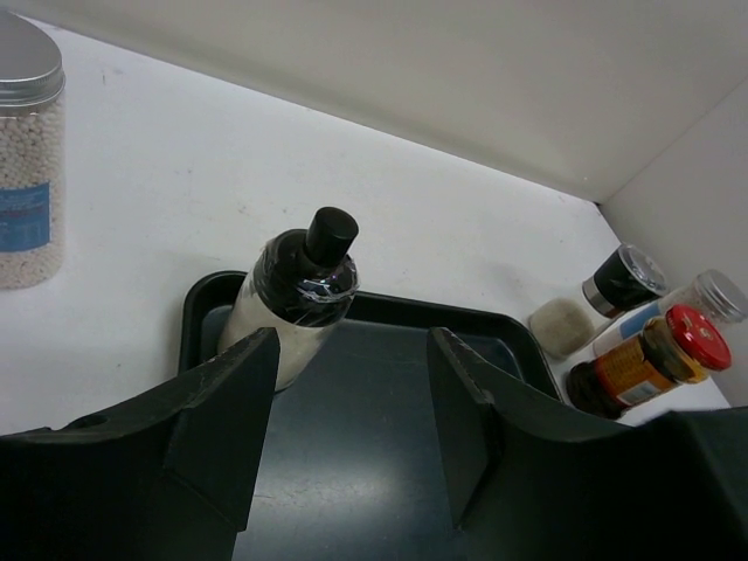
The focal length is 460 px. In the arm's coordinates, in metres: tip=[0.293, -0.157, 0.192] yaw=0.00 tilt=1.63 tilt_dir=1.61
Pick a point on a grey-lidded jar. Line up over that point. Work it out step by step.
Grey-lidded jar: at (32, 76)
Spot straight below the gripper: (216, 502)
Error right in the picture ≈ -0.145 m
Error up in the picture ≈ 0.112 m
Picture right, in the arm's axes = (cos(yaw), sin(yaw)) = (cos(0.00), sin(0.00)) = (1.000, 0.000)
Picture up, in the arm's axes = (-sin(yaw), cos(yaw)) = (0.000, 1.000)
Move = error right × picture right + error up × picture up = -0.145 × (1.000, 0.000) + 0.112 × (0.000, 1.000) = (-0.145, 0.112) m
New position = tip + move = (0.293, -0.157) + (-0.145, 0.112) = (0.148, -0.045) m
Distance to move = √((-0.145)² + 0.112²) = 0.183 m
Lined up already (within 0.02 m)? 0.183 ≥ 0.02, so no
